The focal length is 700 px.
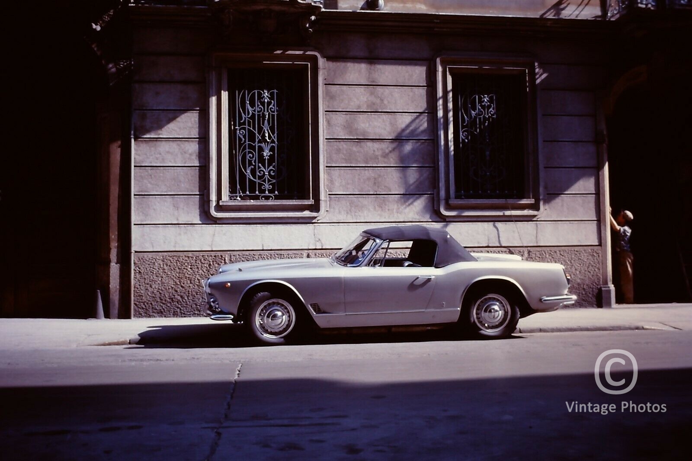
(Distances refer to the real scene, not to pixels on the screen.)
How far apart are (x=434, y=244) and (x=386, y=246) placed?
639 mm

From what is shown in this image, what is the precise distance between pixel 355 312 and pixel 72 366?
3.25 meters

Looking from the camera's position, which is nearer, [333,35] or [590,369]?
[590,369]

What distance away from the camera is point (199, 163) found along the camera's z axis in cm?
1188

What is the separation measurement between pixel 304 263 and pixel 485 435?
499 cm

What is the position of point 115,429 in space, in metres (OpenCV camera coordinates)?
(-1.51, 1.31, 4.59)

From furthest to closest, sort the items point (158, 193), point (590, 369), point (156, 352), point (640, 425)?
1. point (158, 193)
2. point (156, 352)
3. point (590, 369)
4. point (640, 425)

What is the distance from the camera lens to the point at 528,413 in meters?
4.91

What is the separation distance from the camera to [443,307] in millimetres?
8711

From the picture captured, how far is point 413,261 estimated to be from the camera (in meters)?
9.09

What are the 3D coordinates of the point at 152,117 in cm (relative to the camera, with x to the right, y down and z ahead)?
(-326, -190, 1177)

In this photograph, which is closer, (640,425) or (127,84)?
(640,425)

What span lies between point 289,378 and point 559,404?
241 cm

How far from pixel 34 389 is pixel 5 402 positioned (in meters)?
0.52

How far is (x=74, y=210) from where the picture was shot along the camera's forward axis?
12.3 meters

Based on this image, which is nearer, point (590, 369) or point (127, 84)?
point (590, 369)

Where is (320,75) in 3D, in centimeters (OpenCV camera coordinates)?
(-45, -269, 1216)

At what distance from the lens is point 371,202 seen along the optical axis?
1224 centimetres

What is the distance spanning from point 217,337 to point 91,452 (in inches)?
212

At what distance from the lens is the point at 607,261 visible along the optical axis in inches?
503

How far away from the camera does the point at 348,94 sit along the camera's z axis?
12297 millimetres

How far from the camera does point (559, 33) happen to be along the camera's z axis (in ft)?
41.9

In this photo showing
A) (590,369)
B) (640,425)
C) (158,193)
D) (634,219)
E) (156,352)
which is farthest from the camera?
(634,219)
